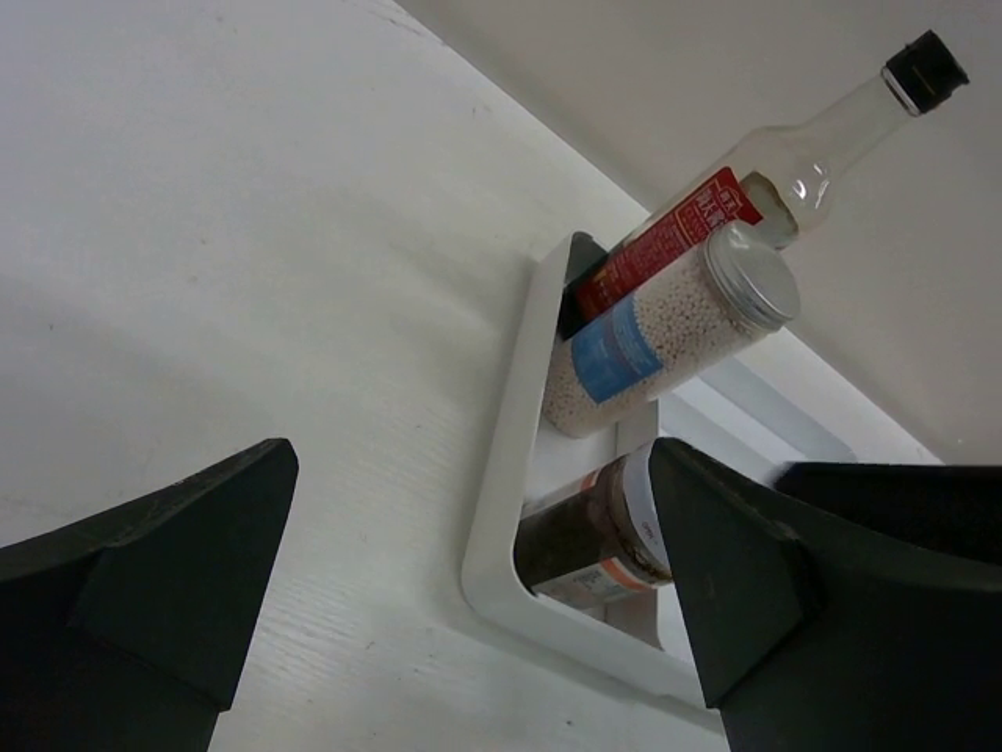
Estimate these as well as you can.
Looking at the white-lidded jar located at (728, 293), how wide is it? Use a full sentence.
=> The span of the white-lidded jar located at (728, 293) from edge to edge is 5.4 cm.
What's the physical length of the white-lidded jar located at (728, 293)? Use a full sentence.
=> In real life, the white-lidded jar located at (728, 293) is about 15.5 cm long.
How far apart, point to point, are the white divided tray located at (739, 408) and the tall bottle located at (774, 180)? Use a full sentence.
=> The segment joining the white divided tray located at (739, 408) and the tall bottle located at (774, 180) has a length of 25.8 cm.
